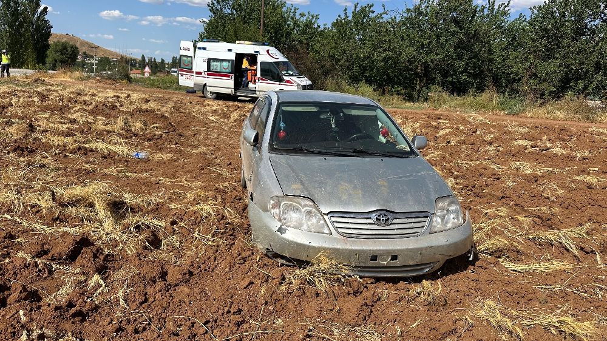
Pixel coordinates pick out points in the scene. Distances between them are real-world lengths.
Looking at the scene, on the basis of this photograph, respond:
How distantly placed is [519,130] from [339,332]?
11.1 metres

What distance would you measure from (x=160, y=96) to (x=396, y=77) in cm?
1485

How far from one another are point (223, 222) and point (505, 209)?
368 cm

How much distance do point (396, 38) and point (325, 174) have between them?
78.9ft

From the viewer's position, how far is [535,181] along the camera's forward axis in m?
7.61

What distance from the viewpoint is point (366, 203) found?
3758 millimetres

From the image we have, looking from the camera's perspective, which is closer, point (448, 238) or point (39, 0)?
point (448, 238)

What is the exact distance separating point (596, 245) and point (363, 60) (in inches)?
976

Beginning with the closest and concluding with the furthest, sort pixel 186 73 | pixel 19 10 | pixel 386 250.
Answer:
pixel 386 250 → pixel 186 73 → pixel 19 10

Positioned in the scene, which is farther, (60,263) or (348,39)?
(348,39)

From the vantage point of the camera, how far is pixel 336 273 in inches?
146

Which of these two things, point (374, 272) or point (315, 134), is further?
point (315, 134)

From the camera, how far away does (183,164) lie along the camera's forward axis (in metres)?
7.62

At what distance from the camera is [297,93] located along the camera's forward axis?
5.96 metres

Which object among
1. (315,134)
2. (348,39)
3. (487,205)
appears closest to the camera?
(315,134)

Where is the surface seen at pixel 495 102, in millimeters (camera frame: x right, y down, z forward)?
(8487, -2999, 20391)

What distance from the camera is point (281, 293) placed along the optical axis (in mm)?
3664

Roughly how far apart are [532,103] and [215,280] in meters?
21.1

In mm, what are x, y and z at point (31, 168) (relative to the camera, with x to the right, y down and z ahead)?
(-3741, -29, 6336)

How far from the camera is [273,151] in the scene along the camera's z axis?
15.3ft

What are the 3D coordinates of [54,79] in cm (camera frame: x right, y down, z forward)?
(-1483, -544, 2738)

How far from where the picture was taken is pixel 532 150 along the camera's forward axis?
10.0 metres

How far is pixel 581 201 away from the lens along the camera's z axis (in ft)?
21.5
